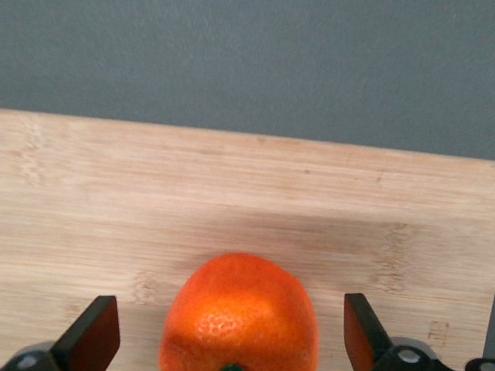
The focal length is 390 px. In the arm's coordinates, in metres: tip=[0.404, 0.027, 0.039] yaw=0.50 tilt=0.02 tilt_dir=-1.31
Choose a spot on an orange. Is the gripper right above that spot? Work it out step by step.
Orange: pixel (239, 344)
Going straight down, the gripper lands at: (232, 319)
Offset right in the picture ≈ 0.005 m
Offset up in the picture ≈ 0.002 m
Picture right, in the arm's axes = (cos(yaw), sin(yaw)) = (cos(0.50), sin(0.50)) = (0.878, 0.479)
Picture up, in the arm's axes = (-sin(yaw), cos(yaw)) = (-0.479, 0.878)
Move = offset right × picture right + offset up × picture up = 0.005 × (0.878, 0.479) + 0.002 × (-0.479, 0.878) = (0.003, 0.004) m
New position = tip + move = (0.404, 0.027) + (0.003, 0.004) = (0.407, 0.031) m
Distance to move = √(0.003² + 0.004²) = 0.005 m
Lined up (within 0.02 m)? 0.005 < 0.02, so yes
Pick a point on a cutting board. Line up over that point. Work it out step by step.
Cutting board: pixel (61, 211)
Going straight down, the gripper lands at: (232, 319)
Offset right in the picture ≈ -0.087 m
Offset up in the picture ≈ 0.042 m
Picture right, in the arm's axes = (cos(yaw), sin(yaw)) = (cos(0.50), sin(0.50)) = (0.878, 0.479)
Picture up, in the arm's axes = (-sin(yaw), cos(yaw)) = (-0.479, 0.878)
Move = offset right × picture right + offset up × picture up = -0.087 × (0.878, 0.479) + 0.042 × (-0.479, 0.878) = (-0.097, -0.005) m
New position = tip + move = (0.404, 0.027) + (-0.097, -0.005) = (0.307, 0.022) m
Distance to move = √((-0.097)² + (-0.005)²) = 0.097 m
Lined up before moving (within 0.02 m)? 0.097 ≥ 0.02, so no
